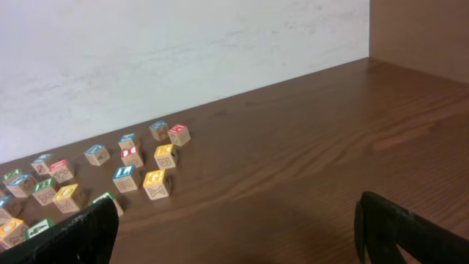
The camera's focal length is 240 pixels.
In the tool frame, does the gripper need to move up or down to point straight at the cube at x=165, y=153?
Move the gripper down.
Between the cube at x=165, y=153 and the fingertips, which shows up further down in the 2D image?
The fingertips are further down in the 2D image.
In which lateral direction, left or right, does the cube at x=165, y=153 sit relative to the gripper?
Hmm, left.
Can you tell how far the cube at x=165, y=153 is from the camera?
Around 0.403m.
